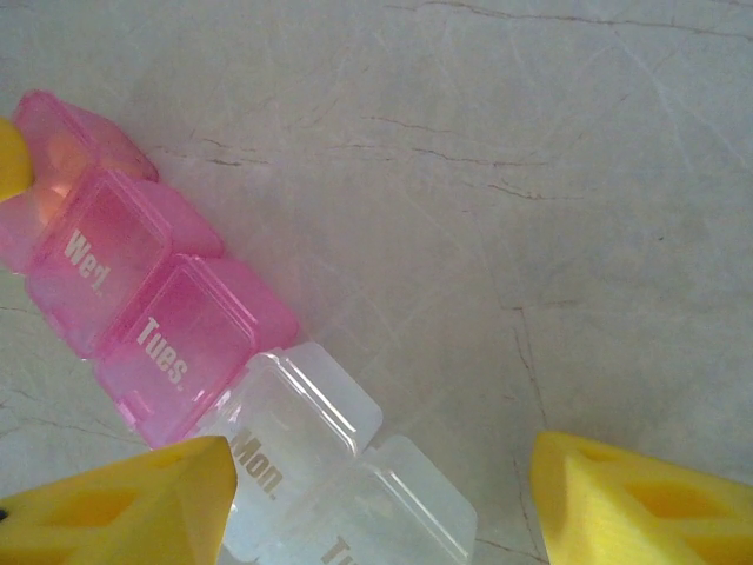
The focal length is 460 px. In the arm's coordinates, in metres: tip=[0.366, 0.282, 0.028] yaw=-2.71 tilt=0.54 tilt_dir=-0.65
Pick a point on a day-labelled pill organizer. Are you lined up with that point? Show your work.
Day-labelled pill organizer: at (297, 420)
Spot straight below the gripper: (383, 451)
Error right in the picture ≈ -0.016 m
Error up in the picture ≈ 0.008 m
Picture right, in the arm's axes = (cos(yaw), sin(yaw)) = (cos(-2.71), sin(-2.71)) = (-0.908, -0.418)
Picture up, in the arm's axes = (-sin(yaw), cos(yaw)) = (0.418, -0.908)
Move = error right × picture right + error up × picture up = -0.016 × (-0.908, -0.418) + 0.008 × (0.418, -0.908) = (0.018, -0.001) m
Target = tip + move = (0.366, 0.282) + (0.018, -0.001) = (0.384, 0.281) m
Distance to move = √(0.018² + (-0.001)²) = 0.018 m
Lined up (within 0.02 m)? 0.018 < 0.02, so yes
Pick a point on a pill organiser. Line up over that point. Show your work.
Pill organiser: at (207, 314)
Spot straight below the gripper: (383, 451)
Error right in the picture ≈ -0.034 m
Error up in the picture ≈ 0.030 m
Picture right, in the arm's axes = (cos(yaw), sin(yaw)) = (cos(-2.71), sin(-2.71)) = (-0.908, -0.418)
Picture up, in the arm's axes = (-sin(yaw), cos(yaw)) = (0.418, -0.908)
Move = error right × picture right + error up × picture up = -0.034 × (-0.908, -0.418) + 0.030 × (0.418, -0.908) = (0.043, -0.013) m
Target = tip + move = (0.366, 0.282) + (0.043, -0.013) = (0.409, 0.269) m
Distance to move = √(0.043² + (-0.013)²) = 0.045 m
Already lined up (within 0.02 m)? 0.045 ≥ 0.02, so no
